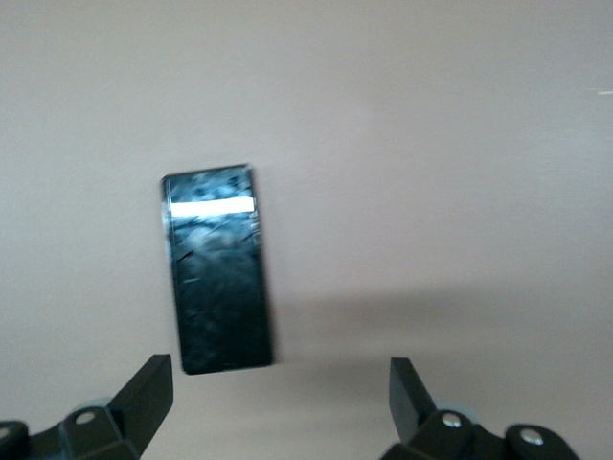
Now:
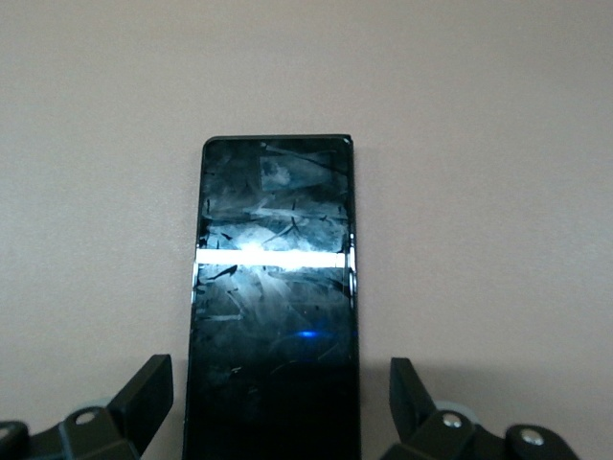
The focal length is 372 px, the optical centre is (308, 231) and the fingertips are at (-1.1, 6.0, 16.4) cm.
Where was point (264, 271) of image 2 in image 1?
[208, 252]
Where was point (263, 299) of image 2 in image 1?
[209, 268]
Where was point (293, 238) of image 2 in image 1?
[221, 231]
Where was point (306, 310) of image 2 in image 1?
[233, 272]
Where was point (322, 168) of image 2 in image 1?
[233, 187]
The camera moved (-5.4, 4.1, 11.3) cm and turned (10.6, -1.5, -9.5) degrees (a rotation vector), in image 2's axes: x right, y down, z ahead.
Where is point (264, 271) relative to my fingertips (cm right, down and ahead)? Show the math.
Match in image 1: (208, 252)
Lens distortion: small
Without the rotation = (208, 252) rotated by (-10.6, 1.5, 9.5) degrees = (208, 305)
Disparity in x = 208 − 264 = -56 px
Pixels from centre = 208 − 308 = -100 px
Depth = (focal length × move right − pixels from centre × move ahead) / disparity = (372 × (-5.4) − (-100) × 11.3) / (-56) = (-2008.8 − (-1130)) / (-56) = -878.8 / (-56) = 15.7 cm
Right of the camera = (x − centre x) × depth / focal length = (264 − 308) × 15.7 / 372 = -1.9 cm
Down from the camera = (y − centre y) × depth / focal length = (271 − 231) × 15.7 / 372 = 1.7 cm
Offset = (right, down, depth) − fingertips = (-1.9, 1.7, 15.7) − (-1.1, 6.0, 16.4) = (-0.8, -4.3, -0.7) cm
Between the fingers? no
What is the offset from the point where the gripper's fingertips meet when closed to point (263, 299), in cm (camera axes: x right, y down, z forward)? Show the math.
Match in image 1: (209, 268)
Lens distortion: small
Without the rotation = (209, 268) rotated by (-10.6, 1.5, 9.5) degrees = (206, 322)
Disparity in x = 206 − 263 = -57 px
Pixels from centre = 206 − 308 = -102 px
Depth = (focal length × move right − pixels from centre × move ahead) / disparity = (372 × (-5.4) − (-102) × 11.3) / (-57) = (-2008.8 − (-1152.6)) / (-57) = -856.2 / (-57) = 15.0 cm
Right of the camera = (x − centre x) × depth / focal length = (263 − 308) × 15.0 / 372 = -1.8 cm
Down from the camera = (y − centre y) × depth / focal length = (299 − 231) × 15.0 / 372 = 2.7 cm
Offset = (right, down, depth) − fingertips = (-1.8, 2.7, 15.0) − (-1.1, 6.0, 16.4) = (-0.7, -3.3, -1.4) cm
Between the fingers? no
